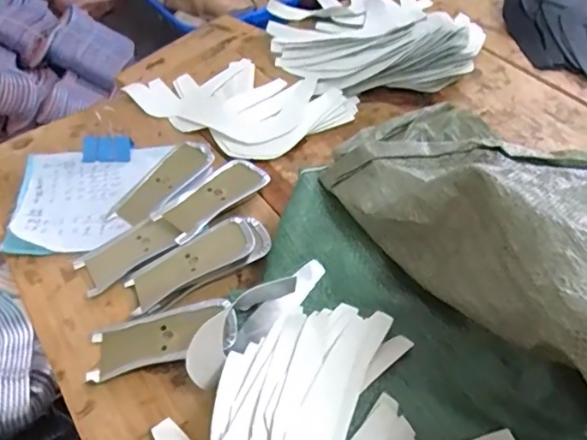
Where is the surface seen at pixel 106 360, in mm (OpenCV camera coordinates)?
(-147, 111, 412)

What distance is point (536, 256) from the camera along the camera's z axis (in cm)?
30.4

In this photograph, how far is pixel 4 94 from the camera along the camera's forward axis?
4.988ft

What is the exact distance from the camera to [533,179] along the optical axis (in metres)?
0.41

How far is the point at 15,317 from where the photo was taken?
0.89m

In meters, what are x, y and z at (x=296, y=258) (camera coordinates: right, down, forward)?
(0.003, 0.033, 0.443)

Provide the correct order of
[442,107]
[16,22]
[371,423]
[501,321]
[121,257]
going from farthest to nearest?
[16,22], [442,107], [121,257], [371,423], [501,321]

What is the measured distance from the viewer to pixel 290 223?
0.46m

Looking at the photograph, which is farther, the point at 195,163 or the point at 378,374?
the point at 195,163

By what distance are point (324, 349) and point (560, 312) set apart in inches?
6.73

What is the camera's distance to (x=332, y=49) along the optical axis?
26.59 inches

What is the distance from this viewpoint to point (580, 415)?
0.34 metres

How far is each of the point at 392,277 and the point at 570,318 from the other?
0.17 metres

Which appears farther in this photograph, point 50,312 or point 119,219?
point 119,219

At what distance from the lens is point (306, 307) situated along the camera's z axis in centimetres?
42.1

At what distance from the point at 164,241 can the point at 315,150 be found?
19.5 cm

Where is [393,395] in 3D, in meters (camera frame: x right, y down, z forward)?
(0.072, 0.127, 0.377)

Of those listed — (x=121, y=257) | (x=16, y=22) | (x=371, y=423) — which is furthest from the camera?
(x=16, y=22)

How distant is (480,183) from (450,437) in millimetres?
175

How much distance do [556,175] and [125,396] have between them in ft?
1.24

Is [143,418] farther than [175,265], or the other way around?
[175,265]

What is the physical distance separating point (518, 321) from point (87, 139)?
1.532ft

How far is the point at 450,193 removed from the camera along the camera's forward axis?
1.275 feet
